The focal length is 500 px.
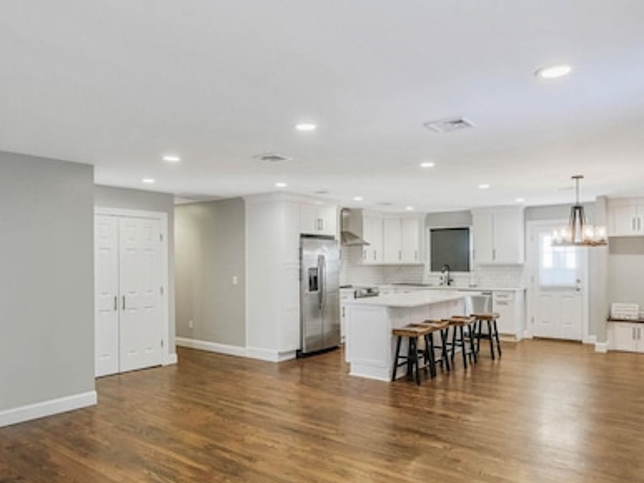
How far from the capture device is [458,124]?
12.3 feet

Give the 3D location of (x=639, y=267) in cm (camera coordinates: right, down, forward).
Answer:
(539, 45, 843)

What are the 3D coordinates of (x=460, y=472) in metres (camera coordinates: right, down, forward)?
(0.97, 1.62, 3.42)

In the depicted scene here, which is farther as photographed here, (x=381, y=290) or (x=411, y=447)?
(x=381, y=290)

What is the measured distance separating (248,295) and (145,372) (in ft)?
6.13

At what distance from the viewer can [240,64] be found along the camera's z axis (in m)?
2.67

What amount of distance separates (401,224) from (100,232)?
6.50 meters

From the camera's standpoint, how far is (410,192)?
7523 millimetres

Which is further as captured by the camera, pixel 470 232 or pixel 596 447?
pixel 470 232

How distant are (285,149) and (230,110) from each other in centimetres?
118

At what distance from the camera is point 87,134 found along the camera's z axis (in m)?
4.08

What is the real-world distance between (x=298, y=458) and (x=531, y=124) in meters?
3.03

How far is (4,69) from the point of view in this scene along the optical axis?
2.76 metres

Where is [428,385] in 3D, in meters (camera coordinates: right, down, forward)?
(1.27, 1.72, 5.88)

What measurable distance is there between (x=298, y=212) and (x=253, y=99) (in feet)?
15.2

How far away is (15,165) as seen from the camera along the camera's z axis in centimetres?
481

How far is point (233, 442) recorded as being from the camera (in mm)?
4061

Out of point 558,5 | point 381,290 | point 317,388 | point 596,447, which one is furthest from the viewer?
point 381,290

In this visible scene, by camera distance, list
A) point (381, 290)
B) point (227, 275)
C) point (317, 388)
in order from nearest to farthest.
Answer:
point (317, 388)
point (227, 275)
point (381, 290)

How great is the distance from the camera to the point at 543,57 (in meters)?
2.54

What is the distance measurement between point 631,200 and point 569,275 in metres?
1.62

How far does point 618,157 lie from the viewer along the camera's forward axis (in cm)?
492

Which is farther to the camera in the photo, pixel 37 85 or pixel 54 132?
pixel 54 132
